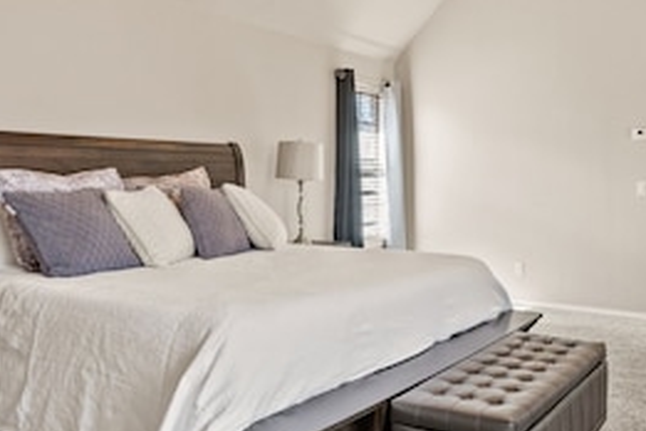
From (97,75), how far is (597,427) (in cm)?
359

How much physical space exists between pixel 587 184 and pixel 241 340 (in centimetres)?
425

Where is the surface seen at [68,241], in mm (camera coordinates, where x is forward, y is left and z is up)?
(3382, 1143, -109)

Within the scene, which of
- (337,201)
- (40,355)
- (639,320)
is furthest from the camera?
(337,201)

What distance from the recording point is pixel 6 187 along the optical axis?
3.76 metres

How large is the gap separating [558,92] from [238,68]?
107 inches

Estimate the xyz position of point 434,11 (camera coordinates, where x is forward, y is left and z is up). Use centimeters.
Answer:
(635, -112, 200)

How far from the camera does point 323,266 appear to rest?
11.3 feet

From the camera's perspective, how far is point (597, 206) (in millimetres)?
5461

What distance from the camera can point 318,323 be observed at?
2441 millimetres

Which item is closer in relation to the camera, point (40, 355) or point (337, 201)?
point (40, 355)

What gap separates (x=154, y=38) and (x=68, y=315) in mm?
2692

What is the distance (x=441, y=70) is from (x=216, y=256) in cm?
345

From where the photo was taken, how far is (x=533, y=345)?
9.41 feet

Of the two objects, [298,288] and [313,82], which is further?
[313,82]

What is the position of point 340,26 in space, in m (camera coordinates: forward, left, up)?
(5.90, -0.20, 1.68)

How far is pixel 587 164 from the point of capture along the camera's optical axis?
18.1ft

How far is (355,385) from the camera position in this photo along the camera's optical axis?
2560 millimetres

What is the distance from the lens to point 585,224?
18.2ft

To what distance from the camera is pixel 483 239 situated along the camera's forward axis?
6.24 meters

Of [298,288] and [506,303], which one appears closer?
[298,288]

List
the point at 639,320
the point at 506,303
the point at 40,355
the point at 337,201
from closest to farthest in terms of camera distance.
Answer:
the point at 40,355 < the point at 506,303 < the point at 639,320 < the point at 337,201

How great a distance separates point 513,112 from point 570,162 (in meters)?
0.72
